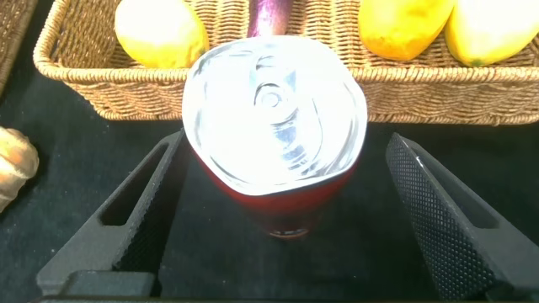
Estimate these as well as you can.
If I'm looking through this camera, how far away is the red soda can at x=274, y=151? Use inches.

3.2 inches.

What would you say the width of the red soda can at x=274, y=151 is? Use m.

0.055 metres.

